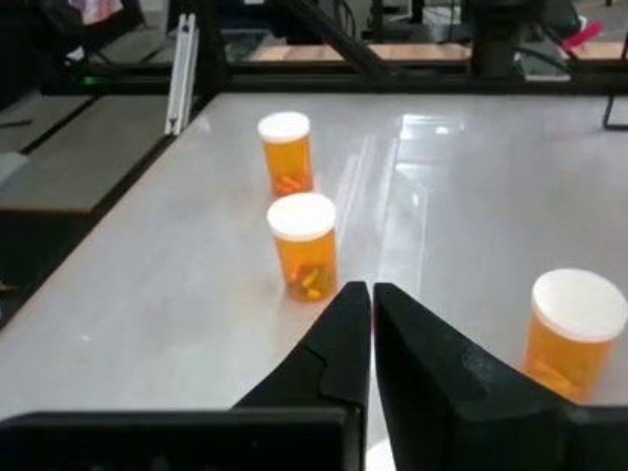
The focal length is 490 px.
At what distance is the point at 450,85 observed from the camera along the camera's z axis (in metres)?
0.59

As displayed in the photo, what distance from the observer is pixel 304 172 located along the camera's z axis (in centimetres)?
45.4

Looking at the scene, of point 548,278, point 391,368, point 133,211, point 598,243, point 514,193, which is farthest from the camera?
point 133,211

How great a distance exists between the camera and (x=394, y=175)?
1.554 ft

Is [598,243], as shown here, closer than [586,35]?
Yes

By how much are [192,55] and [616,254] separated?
1.703 ft

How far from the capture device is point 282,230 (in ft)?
1.05

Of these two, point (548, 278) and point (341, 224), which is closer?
point (548, 278)

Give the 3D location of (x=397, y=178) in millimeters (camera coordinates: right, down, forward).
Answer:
(81, -55, 471)

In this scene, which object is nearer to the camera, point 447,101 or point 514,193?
point 514,193

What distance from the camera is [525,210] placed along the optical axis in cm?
41.1

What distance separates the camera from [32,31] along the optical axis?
0.68m

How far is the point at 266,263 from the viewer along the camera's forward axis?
1.300 feet

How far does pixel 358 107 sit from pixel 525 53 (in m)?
0.21

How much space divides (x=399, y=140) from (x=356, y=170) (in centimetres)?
7.1

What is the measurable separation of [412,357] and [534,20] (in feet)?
1.88

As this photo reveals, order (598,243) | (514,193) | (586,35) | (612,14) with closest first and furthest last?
1. (598,243)
2. (514,193)
3. (586,35)
4. (612,14)

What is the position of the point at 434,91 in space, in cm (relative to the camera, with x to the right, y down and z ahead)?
(14.9, -17.7, 60.0)

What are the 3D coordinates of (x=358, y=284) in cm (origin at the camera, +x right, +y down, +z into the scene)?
(0.9, 1.0, 10.5)

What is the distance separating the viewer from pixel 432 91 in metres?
0.60

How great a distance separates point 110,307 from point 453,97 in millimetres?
446

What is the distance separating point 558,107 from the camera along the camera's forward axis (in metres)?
0.54

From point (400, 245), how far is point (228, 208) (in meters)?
0.17
